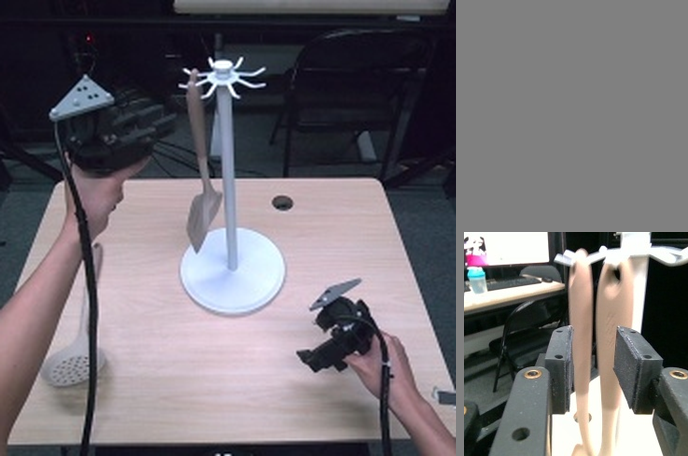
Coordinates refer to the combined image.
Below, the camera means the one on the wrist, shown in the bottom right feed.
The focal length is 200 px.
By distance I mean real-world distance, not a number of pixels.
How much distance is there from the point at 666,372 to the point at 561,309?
1239 millimetres

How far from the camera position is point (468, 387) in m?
1.608

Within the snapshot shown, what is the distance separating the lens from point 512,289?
1339mm

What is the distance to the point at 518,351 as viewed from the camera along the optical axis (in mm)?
1244

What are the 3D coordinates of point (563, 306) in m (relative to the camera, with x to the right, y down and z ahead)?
(-0.078, -0.237, 1.273)

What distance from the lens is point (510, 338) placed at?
138.8 centimetres

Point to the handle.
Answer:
(613, 325)

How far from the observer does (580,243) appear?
128.9 cm

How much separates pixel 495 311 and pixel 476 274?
0.306 metres

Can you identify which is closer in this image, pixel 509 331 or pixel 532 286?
pixel 509 331

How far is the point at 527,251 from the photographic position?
5.203ft

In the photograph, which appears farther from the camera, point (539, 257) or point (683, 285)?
point (539, 257)

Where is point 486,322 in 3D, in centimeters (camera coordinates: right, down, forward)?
(-75.9, -17.9, 174.0)

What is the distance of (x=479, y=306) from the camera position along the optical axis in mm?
1039

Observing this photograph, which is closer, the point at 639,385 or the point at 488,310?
the point at 639,385

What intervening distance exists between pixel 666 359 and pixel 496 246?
56.18 inches

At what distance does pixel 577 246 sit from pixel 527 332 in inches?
26.51

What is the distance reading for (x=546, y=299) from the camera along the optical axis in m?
1.093
